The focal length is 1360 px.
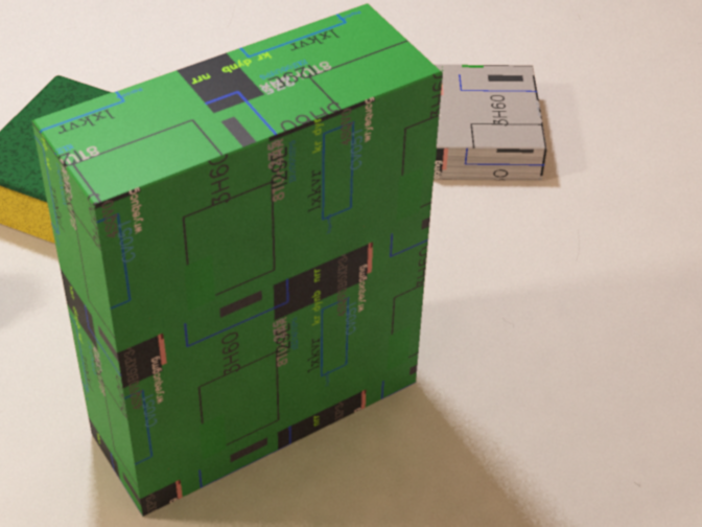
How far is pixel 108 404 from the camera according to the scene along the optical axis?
65.5 cm

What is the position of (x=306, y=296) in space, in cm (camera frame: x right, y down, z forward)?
(-2.1, 1.6, 64.6)

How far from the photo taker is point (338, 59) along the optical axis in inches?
23.70

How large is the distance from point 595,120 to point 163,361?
16.28 inches

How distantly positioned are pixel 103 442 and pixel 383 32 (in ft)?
0.845

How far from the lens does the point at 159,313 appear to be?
595mm

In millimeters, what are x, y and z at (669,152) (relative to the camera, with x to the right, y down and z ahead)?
(210, -73, 894)

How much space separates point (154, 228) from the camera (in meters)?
0.560

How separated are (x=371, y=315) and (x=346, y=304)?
0.074 feet

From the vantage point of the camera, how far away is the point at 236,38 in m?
0.971

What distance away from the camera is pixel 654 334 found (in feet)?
2.566

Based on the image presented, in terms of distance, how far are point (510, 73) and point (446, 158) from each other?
89 millimetres

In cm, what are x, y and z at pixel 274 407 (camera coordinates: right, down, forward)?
(-3.9, 7.3, 69.0)

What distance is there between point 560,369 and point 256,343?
200 mm

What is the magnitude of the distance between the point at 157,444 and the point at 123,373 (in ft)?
0.202

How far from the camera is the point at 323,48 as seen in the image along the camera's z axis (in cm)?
60.7

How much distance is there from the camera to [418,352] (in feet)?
2.407

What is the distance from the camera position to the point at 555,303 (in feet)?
2.615

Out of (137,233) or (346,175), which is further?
(346,175)
